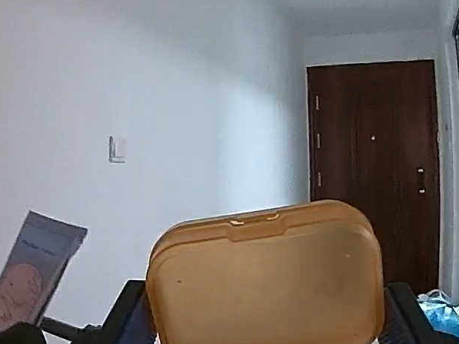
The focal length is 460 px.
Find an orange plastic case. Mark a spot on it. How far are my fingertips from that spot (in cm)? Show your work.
Where the fingertips would meet: at (265, 297), depth ≈ 12.9 cm
Orange plastic case: at (278, 287), depth ≈ 10.6 cm
Ahead = object depth - fingertip depth = 10.6 - 12.9 = -2.3 cm
Right of the fingertips ≈ 0.3 cm
Down from the fingertips ≈ -0.9 cm
Total distance = √(ahead² + right² + down²) = √((-2.3)² + 0.3² + (-0.9)²) = 2.5 cm
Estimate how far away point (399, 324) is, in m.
0.098
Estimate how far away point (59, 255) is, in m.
0.173
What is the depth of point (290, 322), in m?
0.107
